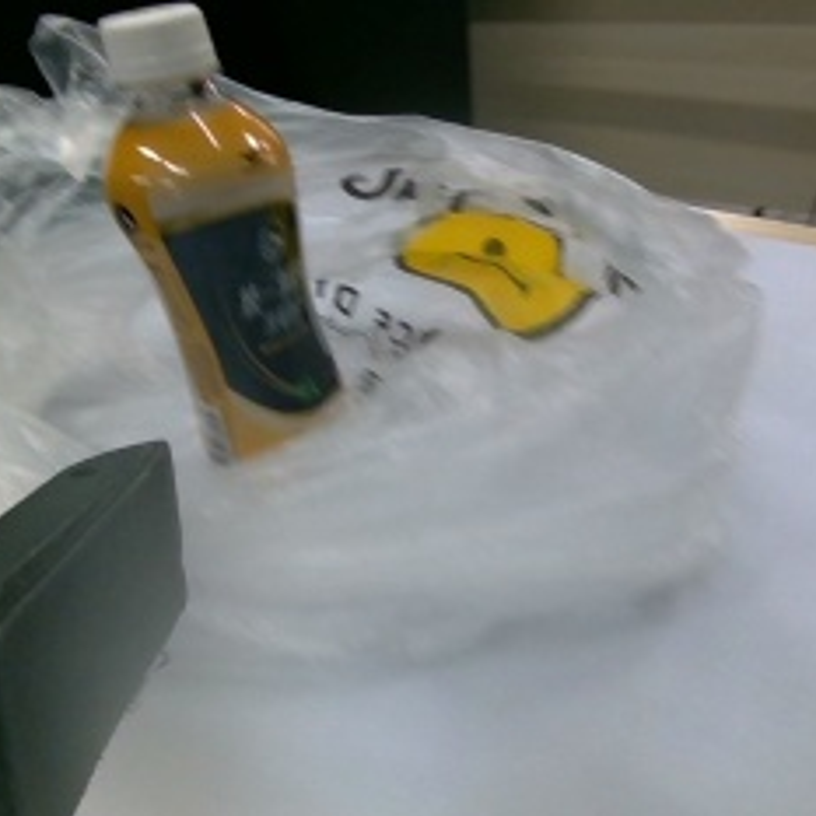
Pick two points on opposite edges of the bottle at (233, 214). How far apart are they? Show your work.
Physical size ≈ 5.4 cm
Edges: (137, 254), (296, 190)
Size in pixels = √((296 − 137)² + (254 − 190)²) = 171 px
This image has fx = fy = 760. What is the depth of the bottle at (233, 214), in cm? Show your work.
Distance = focal length × physical size / size in pixels = 760 × 5.4 / 171 = 24.0 cm
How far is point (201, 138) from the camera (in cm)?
22.6
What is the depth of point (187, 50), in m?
0.22
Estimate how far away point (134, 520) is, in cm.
8.1
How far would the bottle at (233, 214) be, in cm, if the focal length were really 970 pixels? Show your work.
Distance = focal length × physical size / size in pixels = 970 × 5.4 / 171 = 30.6 cm
